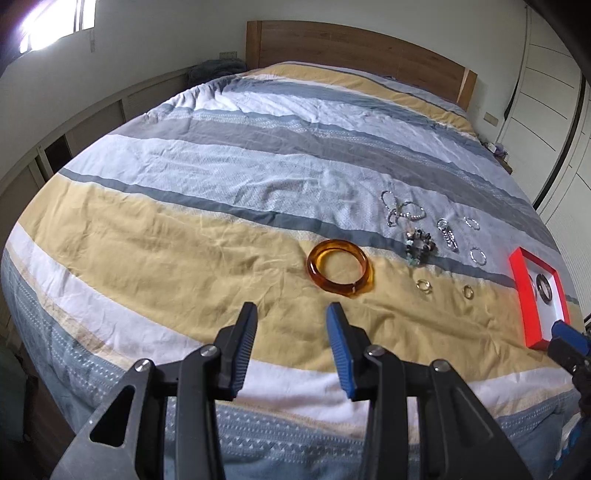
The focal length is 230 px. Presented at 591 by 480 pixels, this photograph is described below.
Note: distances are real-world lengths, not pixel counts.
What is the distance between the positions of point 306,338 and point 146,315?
171mm

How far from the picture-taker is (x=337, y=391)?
0.171 meters

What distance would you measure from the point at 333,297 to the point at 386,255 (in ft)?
0.338

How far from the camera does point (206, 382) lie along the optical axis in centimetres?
6.1

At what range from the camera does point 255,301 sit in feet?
0.749

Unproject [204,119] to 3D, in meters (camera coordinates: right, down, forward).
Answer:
(-0.258, -0.377, 0.550)

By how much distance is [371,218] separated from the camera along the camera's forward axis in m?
0.323

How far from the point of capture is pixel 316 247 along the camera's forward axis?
27.6cm

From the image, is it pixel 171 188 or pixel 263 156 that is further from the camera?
pixel 263 156

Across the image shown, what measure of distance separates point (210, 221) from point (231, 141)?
0.261 meters

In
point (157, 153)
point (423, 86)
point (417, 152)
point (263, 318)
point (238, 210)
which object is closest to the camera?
point (263, 318)

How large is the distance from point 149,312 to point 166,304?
23mm

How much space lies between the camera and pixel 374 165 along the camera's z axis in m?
0.435

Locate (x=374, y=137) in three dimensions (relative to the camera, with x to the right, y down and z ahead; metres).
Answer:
(0.236, -0.320, 0.568)

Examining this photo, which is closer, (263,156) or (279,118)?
(263,156)

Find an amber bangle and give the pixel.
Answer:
(340, 272)

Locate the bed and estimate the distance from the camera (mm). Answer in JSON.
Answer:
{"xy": [221, 177], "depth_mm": 362}

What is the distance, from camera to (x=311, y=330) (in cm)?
21.2

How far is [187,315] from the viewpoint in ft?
0.690
